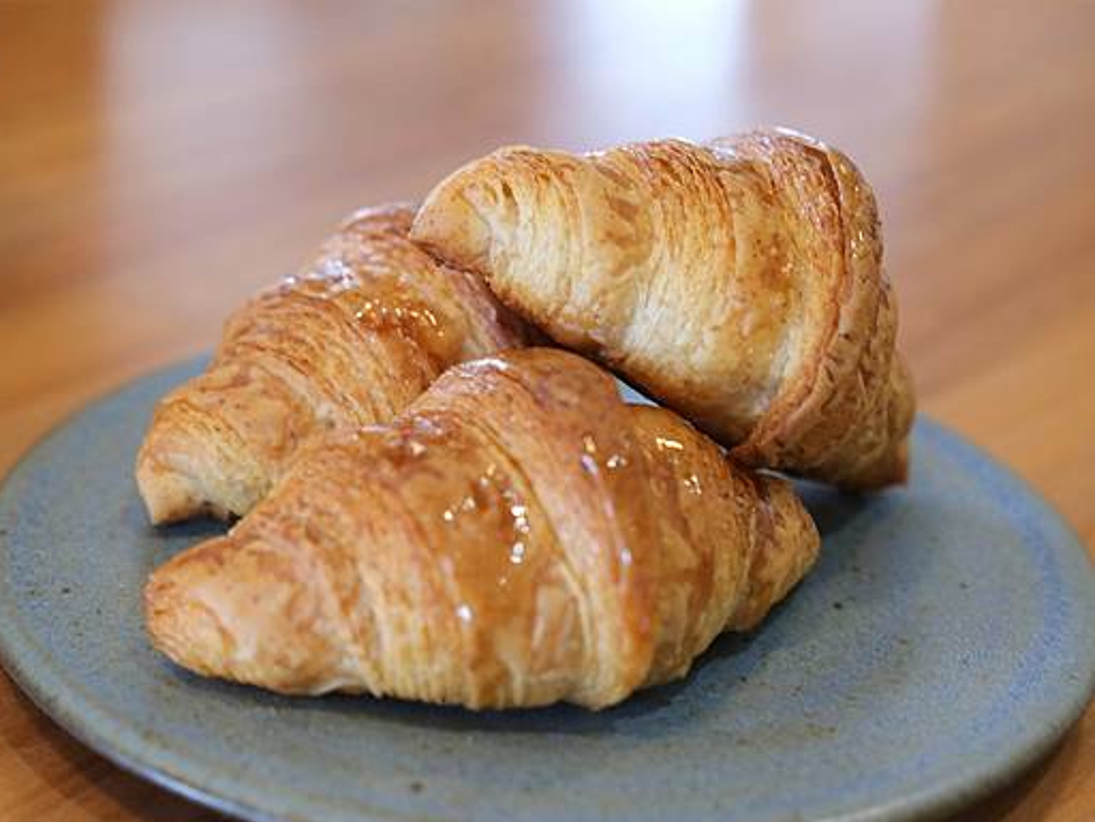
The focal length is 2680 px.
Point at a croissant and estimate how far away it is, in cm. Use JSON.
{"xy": [492, 549], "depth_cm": 47.5}
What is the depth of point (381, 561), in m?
0.475
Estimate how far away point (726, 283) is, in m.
0.512
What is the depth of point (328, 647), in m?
0.476
